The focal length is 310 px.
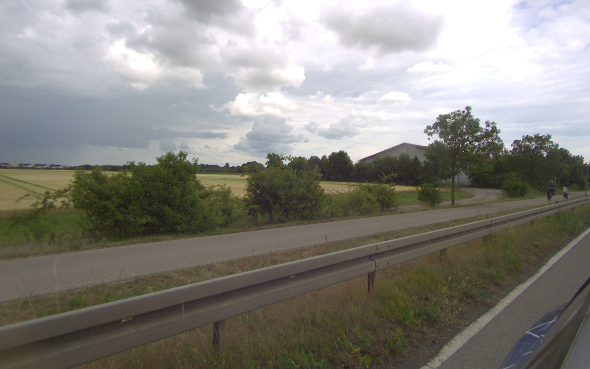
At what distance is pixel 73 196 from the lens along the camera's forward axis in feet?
25.1

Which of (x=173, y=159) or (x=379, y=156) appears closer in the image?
(x=173, y=159)

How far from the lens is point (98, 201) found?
7844mm

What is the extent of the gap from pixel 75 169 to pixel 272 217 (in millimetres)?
6150

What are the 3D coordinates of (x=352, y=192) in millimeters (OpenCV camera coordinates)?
(3024, 563, 14896)

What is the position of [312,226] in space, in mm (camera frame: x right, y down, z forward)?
(707, 1425, 9987)

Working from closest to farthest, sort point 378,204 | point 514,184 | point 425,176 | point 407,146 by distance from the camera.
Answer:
point 378,204 < point 514,184 < point 425,176 < point 407,146

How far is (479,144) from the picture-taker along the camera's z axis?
20940mm

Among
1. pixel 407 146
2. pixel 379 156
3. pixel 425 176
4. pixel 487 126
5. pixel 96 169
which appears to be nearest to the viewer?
pixel 96 169

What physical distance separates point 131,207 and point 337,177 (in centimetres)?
7187

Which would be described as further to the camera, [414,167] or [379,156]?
[379,156]

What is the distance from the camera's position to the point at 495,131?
2030 centimetres

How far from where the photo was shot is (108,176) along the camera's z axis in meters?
8.76

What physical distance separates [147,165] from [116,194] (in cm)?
143

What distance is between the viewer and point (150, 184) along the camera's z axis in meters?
8.50

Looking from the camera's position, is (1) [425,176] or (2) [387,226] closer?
(2) [387,226]

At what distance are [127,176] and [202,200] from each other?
93.1 inches

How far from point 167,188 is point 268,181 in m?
3.93

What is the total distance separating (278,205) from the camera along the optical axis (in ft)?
35.9

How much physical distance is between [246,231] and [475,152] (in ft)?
57.0

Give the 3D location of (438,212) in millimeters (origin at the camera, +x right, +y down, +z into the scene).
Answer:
(7105, 1490, 14761)

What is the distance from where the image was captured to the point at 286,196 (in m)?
11.7

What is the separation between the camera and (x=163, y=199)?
8588 millimetres
